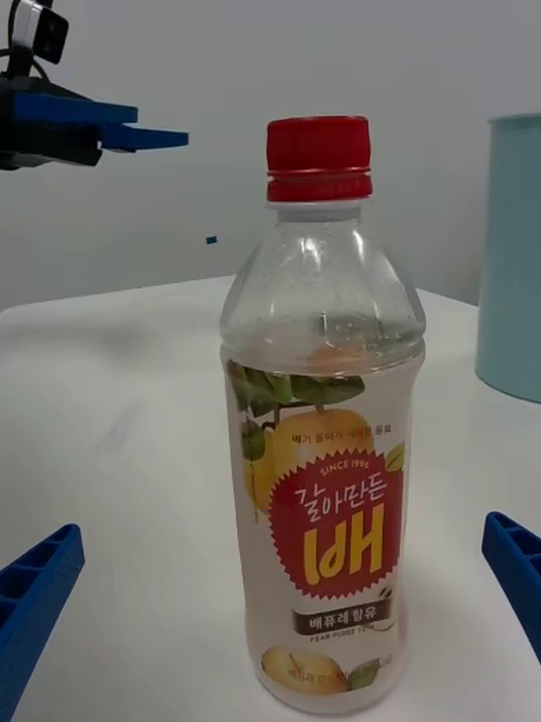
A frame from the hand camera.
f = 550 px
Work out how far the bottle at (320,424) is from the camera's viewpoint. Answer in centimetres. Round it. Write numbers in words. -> sixteen centimetres
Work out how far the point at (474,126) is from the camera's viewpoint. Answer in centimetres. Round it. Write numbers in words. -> one hundred sixty-nine centimetres
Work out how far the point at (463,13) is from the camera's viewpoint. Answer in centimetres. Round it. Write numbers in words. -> one hundred fifty-six centimetres
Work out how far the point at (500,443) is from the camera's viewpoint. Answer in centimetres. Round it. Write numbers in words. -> thirty-eight centimetres
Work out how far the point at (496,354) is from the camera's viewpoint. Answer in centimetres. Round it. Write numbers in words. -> forty-six centimetres
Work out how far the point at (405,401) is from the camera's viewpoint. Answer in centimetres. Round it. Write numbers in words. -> seventeen centimetres
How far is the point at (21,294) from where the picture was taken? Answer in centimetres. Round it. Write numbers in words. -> one hundred thirty centimetres
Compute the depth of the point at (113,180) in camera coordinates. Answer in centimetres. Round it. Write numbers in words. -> one hundred thirty-one centimetres
